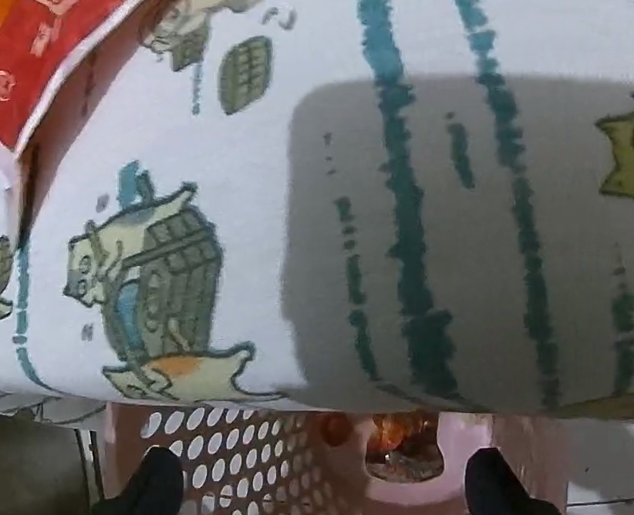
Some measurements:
How far into the scene is the point at 100,143, counting from the camera? Answer: 108 millimetres
What is the distance between the camera and the point at 443,170? Answer: 70 millimetres
dist the point at 473,47 to the point at 520,27? Answer: 9 millimetres
The point at 473,47 and the point at 158,415: how much farther off is the second one? Answer: 200 millimetres
How far back from the lens is the point at 520,27? Answer: 69 millimetres
